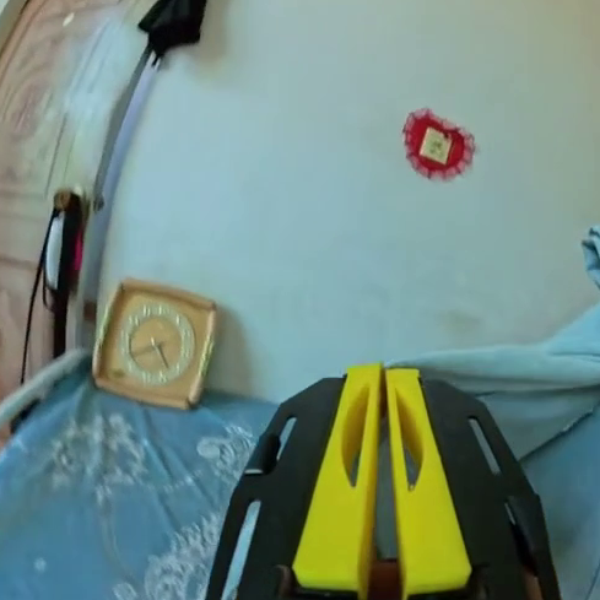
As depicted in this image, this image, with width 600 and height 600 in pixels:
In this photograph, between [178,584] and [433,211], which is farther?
[433,211]

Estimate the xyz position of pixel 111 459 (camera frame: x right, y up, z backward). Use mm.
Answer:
(-471, -344, -716)

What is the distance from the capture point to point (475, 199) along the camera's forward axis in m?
1.09

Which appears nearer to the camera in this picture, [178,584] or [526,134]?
[178,584]

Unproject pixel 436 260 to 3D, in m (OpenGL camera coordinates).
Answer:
(0.459, 0.149, -1.134)

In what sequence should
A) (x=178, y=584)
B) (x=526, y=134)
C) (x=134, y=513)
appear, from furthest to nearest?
(x=526, y=134) > (x=134, y=513) > (x=178, y=584)

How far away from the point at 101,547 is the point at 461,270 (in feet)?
4.21

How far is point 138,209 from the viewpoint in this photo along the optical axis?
3.553ft

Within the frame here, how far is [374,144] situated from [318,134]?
18.0 centimetres

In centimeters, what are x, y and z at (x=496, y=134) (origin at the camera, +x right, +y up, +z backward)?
(64.9, 62.9, -104.7)

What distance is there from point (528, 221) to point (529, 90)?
52.9 cm

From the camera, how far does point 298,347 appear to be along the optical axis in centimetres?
116.9

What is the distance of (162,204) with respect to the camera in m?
1.08

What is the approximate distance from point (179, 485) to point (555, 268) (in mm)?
1485

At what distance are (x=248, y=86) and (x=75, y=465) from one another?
1.15 m

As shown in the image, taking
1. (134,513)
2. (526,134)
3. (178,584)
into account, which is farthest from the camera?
(526,134)

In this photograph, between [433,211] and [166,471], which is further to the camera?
[433,211]

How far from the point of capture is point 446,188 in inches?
42.82

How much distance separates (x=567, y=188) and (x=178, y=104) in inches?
56.50

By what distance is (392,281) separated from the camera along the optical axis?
1.14m

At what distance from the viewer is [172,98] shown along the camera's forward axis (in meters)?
1.04

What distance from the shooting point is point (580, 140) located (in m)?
1.04

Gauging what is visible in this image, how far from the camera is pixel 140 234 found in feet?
3.58
